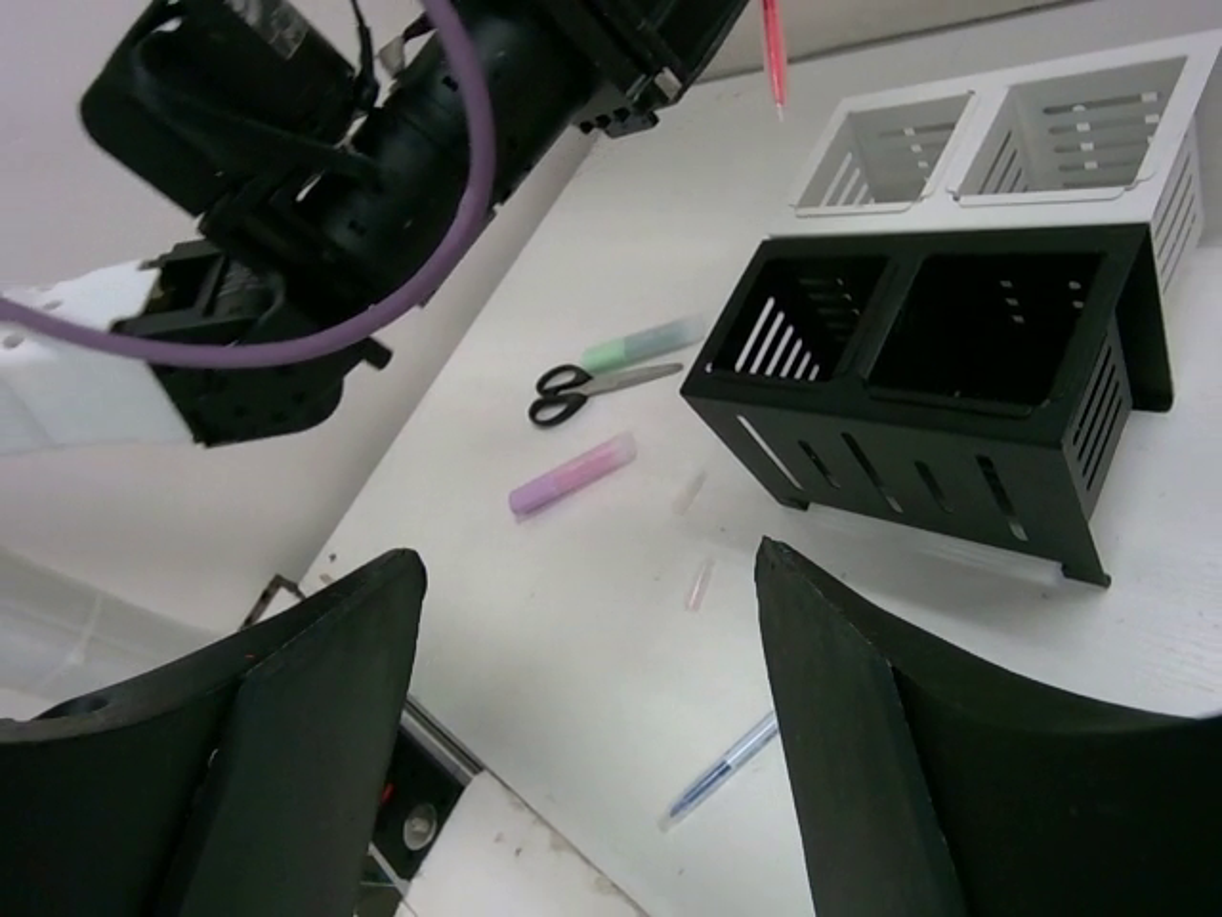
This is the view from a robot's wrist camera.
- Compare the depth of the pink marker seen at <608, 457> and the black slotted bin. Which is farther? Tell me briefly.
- The pink marker is farther.
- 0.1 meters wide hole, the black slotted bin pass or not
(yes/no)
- no
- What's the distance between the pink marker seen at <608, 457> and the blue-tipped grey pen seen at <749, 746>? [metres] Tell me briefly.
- My estimate is 0.254 meters.
